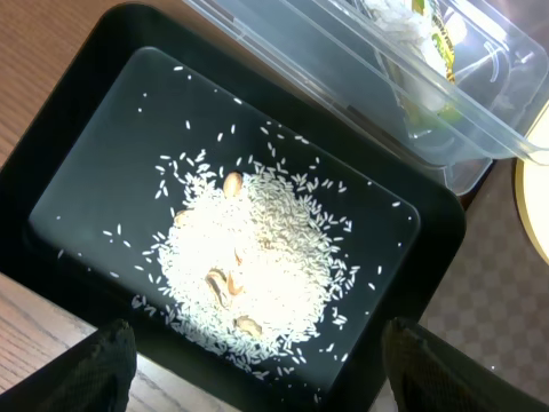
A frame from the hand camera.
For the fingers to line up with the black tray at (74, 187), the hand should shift 12.8 centimeters left.
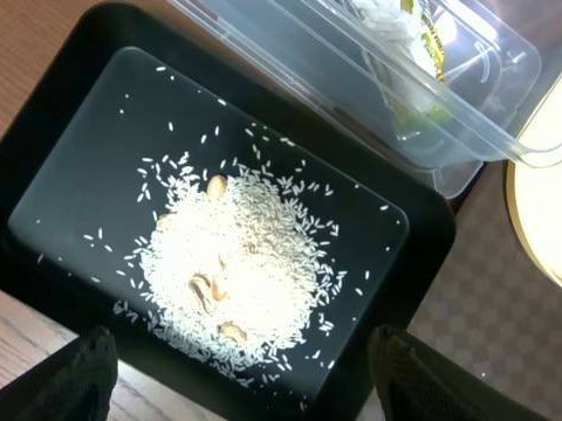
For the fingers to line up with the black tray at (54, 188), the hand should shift 12.8 centimeters left.
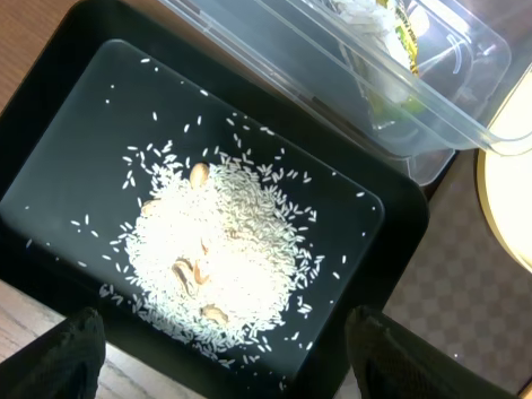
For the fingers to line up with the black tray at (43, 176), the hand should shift 12.8 centimeters left.
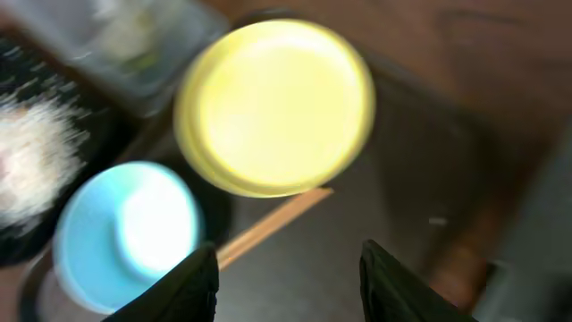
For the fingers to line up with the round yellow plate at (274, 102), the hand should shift 1.0 centimeters left.
